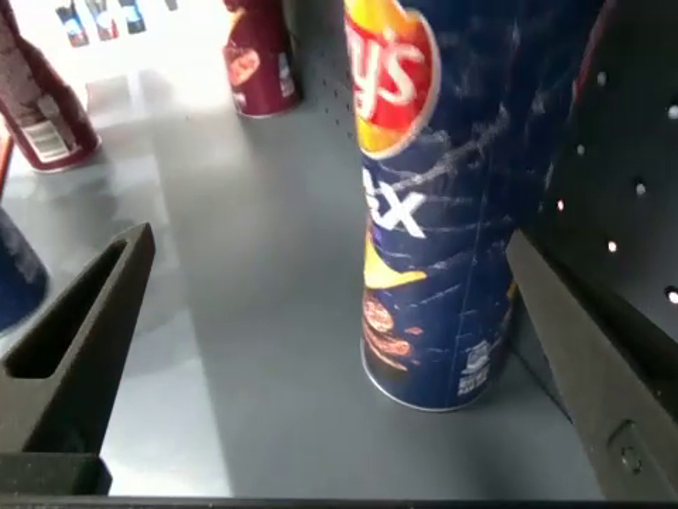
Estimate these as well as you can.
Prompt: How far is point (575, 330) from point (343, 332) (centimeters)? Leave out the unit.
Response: 17.8

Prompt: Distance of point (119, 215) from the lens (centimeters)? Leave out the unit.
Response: 34.3

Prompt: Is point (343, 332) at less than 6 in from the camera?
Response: no

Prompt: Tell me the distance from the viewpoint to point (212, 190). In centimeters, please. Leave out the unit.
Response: 36.0

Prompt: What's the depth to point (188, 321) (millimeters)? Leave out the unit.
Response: 276

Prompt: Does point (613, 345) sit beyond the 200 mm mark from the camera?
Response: no

